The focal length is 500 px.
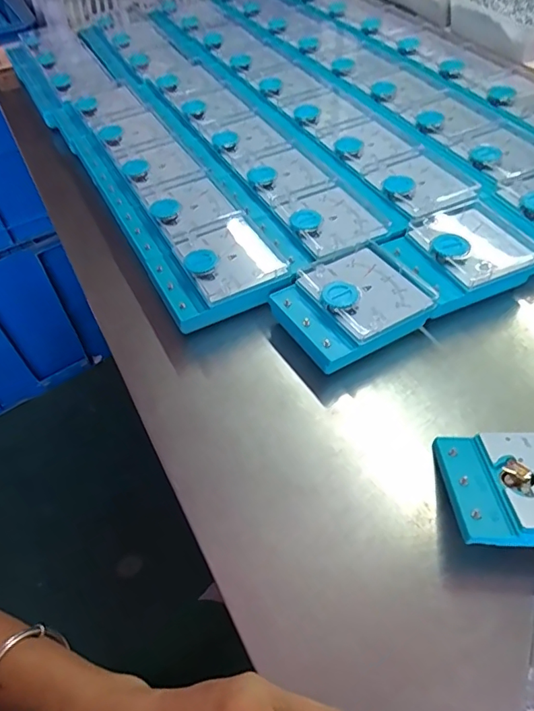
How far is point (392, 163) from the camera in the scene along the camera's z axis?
578 millimetres

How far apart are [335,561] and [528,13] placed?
768 mm

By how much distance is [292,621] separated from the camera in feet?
1.037

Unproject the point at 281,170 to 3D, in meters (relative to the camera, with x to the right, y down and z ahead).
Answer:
(0.016, -0.205, 0.584)

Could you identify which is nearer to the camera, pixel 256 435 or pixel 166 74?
pixel 256 435

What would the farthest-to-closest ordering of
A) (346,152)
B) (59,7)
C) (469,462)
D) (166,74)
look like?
1. (59,7)
2. (166,74)
3. (346,152)
4. (469,462)

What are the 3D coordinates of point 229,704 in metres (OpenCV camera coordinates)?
(-0.017, 0.158, 0.212)

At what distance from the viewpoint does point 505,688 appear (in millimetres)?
274

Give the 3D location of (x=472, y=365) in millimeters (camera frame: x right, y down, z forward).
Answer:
(178, 10, 435)

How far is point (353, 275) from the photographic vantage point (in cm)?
46.5

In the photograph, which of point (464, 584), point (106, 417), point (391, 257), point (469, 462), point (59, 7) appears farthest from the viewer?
point (106, 417)

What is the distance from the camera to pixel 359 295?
1.422ft

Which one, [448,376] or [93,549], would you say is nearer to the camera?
[448,376]

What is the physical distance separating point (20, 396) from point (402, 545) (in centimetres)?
129.0

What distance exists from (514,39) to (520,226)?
369mm

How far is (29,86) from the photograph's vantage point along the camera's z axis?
83.5 centimetres

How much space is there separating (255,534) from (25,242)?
1078mm

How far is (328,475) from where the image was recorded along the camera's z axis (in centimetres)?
37.2

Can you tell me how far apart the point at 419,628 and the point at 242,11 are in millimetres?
975

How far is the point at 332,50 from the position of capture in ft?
2.600

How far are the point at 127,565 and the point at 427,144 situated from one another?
0.983 meters

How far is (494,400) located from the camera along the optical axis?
0.406 m

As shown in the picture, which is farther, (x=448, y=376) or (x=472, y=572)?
(x=448, y=376)
